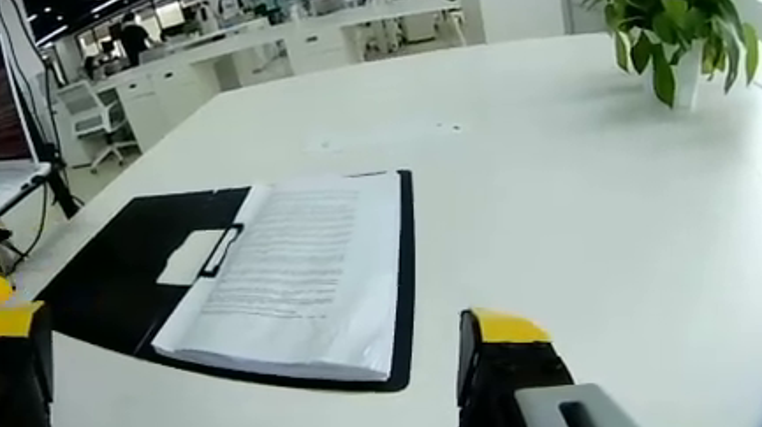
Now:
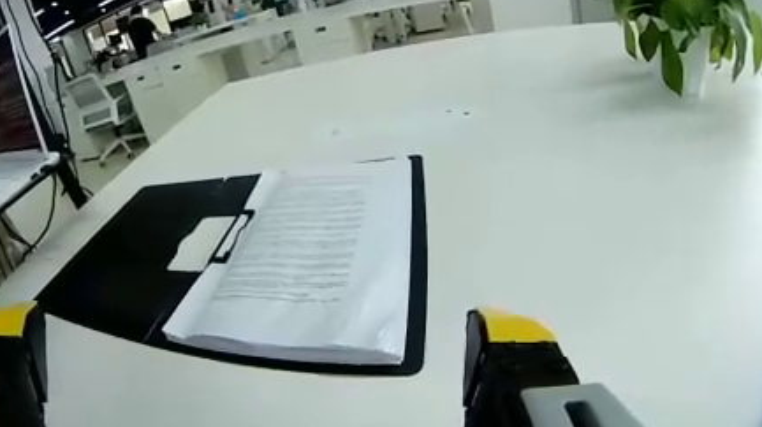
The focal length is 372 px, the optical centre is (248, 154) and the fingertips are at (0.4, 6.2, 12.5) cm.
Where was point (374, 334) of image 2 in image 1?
[360, 351]
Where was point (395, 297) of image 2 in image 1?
[381, 315]
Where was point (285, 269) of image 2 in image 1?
[273, 285]
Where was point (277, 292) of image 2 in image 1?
[264, 308]
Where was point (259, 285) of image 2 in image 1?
[247, 300]
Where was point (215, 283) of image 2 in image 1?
[204, 298]
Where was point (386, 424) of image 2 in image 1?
out of view
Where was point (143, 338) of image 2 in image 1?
[133, 351]
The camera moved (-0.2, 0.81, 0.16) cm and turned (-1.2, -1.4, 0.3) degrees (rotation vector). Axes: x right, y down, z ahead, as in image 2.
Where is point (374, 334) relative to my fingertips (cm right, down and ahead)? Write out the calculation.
Same point in image 1: (360, 351)
Lens distortion: too large to triangulate
Depth by eye ~ 24.0 cm
Right of the camera ~ 9.3 cm
Down from the camera ~ 13.3 cm
Offset = (right, down, depth) - fingertips = (9.3, 13.3, 24.0) - (0.4, 6.2, 12.5) = (8.9, 7.1, 11.5) cm
Between the fingers? no
